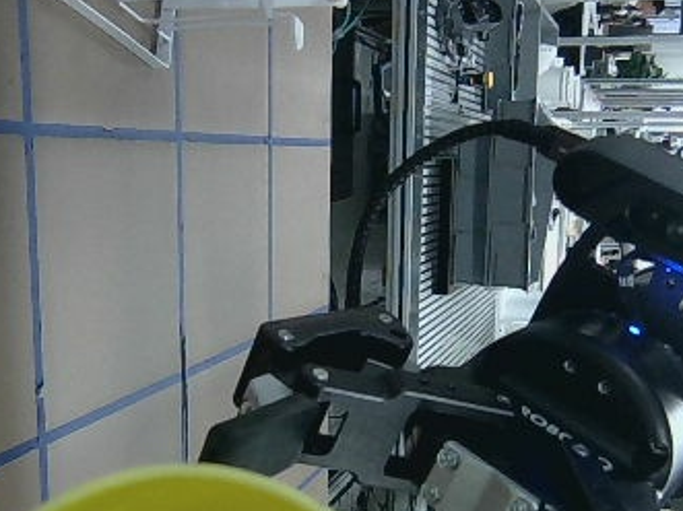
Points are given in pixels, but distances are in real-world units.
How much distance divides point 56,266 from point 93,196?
0.250 ft

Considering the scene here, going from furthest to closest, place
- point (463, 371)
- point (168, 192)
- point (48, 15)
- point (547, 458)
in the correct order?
point (168, 192) → point (48, 15) → point (463, 371) → point (547, 458)

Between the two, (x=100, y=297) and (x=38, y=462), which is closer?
(x=38, y=462)

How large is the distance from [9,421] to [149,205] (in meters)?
0.266

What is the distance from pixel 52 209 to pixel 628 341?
0.566m

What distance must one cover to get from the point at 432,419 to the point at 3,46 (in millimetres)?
533

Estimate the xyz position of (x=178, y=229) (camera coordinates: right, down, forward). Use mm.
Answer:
(-162, -25, 955)

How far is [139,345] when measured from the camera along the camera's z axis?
0.887 meters

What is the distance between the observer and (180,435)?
978mm

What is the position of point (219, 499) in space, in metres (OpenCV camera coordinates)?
(-0.022, 0.045, 0.171)

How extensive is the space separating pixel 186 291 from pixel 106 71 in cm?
25.1

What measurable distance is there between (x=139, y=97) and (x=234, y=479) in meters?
0.746

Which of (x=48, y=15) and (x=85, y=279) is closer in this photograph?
(x=48, y=15)

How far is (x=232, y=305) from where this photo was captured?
1084mm

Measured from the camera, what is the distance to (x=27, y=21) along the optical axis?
28.21 inches

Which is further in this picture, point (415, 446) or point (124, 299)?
point (124, 299)

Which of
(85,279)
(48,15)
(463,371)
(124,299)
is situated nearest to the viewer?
(463,371)

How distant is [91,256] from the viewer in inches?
31.67

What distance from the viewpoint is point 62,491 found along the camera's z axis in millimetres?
773

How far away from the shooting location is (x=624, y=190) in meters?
0.284

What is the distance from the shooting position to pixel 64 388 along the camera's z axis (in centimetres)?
77.3

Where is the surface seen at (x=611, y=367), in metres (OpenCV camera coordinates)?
(0.076, 0.031, 0.266)

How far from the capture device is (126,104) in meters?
0.851
